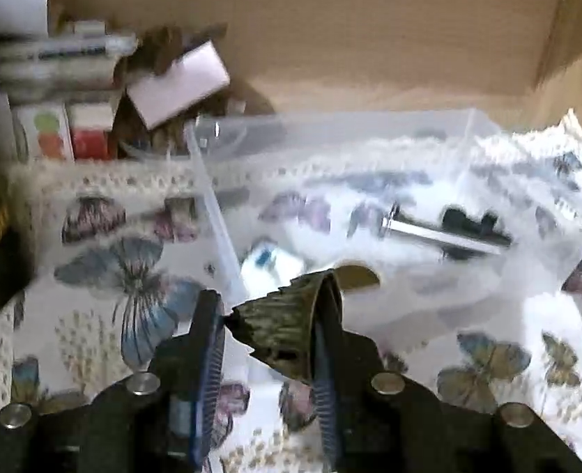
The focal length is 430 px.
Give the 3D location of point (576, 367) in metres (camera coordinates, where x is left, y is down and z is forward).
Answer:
(-0.203, 0.098, 0.245)

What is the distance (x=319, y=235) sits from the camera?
1.030ft

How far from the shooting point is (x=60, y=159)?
25.3cm

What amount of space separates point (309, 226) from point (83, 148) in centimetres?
17.2

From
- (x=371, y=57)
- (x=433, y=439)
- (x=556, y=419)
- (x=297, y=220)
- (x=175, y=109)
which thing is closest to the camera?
(x=433, y=439)

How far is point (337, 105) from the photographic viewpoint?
0.430 metres

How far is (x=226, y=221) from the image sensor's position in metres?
0.311

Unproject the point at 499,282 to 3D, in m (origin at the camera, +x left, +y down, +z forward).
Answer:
(-0.151, 0.036, 0.284)

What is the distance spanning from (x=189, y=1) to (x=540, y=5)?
421 mm

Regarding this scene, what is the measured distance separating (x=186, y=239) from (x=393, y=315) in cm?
14.7

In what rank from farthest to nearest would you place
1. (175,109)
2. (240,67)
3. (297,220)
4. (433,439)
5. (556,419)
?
(240,67) > (297,220) > (175,109) > (556,419) > (433,439)

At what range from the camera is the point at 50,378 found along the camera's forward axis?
0.654ft

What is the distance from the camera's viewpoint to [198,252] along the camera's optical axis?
11.20 inches

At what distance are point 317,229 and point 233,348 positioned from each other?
12.0 centimetres

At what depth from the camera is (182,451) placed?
6.7 centimetres

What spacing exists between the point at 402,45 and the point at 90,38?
0.311 metres

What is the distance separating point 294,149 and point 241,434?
217 mm

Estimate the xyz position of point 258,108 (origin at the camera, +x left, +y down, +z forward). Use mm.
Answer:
(31, -125, 404)

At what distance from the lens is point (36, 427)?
6.2cm

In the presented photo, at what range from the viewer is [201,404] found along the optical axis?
0.076m

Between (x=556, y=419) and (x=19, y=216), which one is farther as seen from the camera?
(x=19, y=216)

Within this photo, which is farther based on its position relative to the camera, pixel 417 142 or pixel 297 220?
pixel 417 142

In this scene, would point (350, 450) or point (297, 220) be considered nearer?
point (350, 450)
